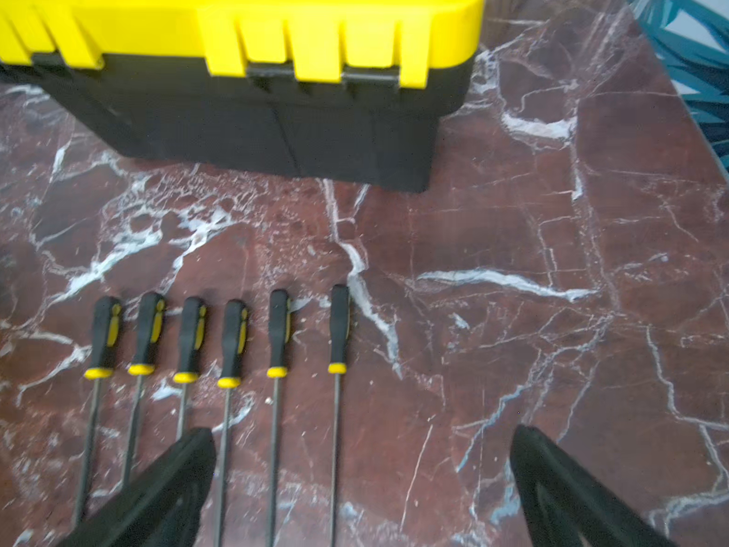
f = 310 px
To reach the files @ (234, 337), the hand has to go left.
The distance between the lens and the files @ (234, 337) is 23.9cm.
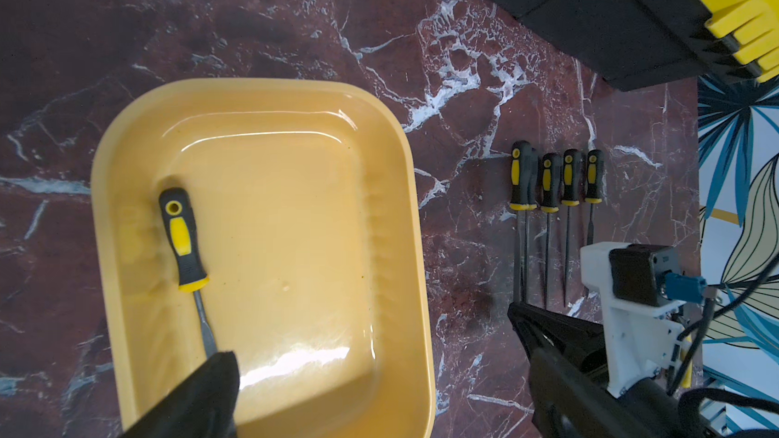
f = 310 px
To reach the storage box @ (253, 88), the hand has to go left.
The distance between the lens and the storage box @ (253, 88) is 16.3cm.
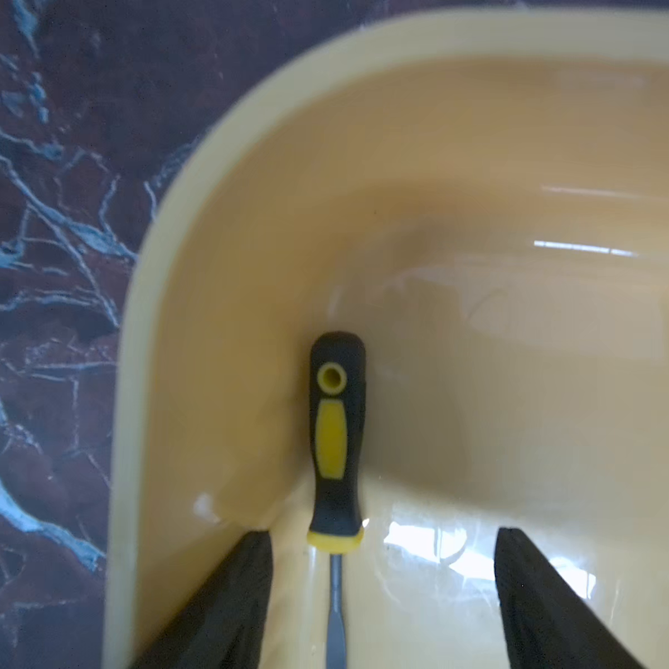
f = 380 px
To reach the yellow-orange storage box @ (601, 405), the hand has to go right.
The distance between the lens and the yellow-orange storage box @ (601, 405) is 10.9cm.
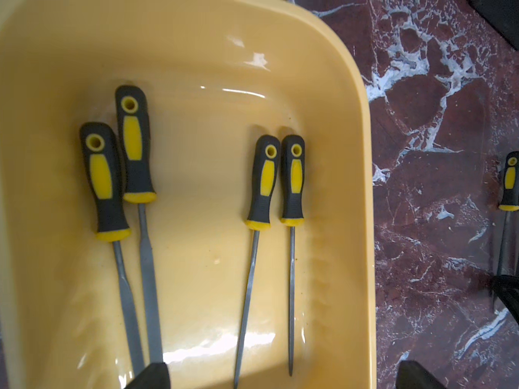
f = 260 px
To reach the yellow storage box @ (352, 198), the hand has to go right.
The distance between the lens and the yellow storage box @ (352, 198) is 15.4cm.
